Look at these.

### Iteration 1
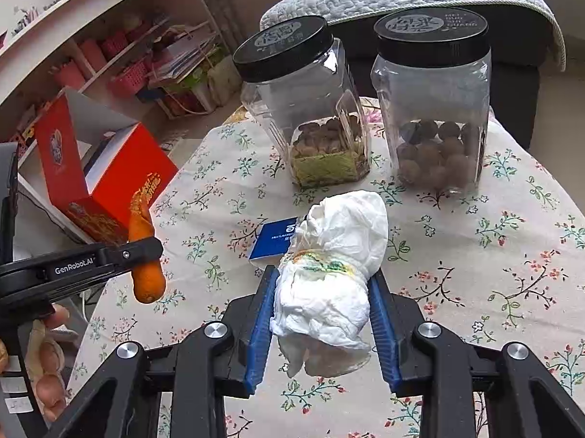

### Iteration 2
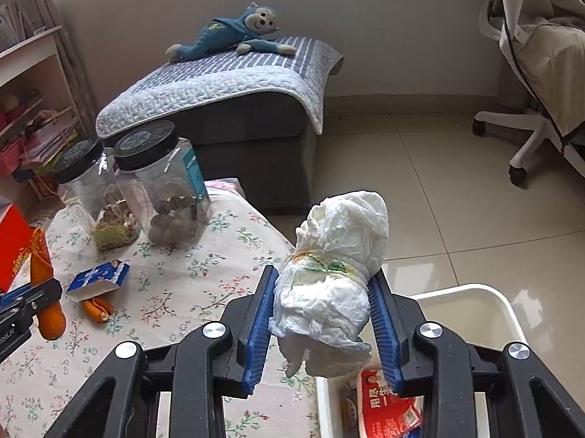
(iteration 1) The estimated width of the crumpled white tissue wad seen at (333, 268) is 32 mm.
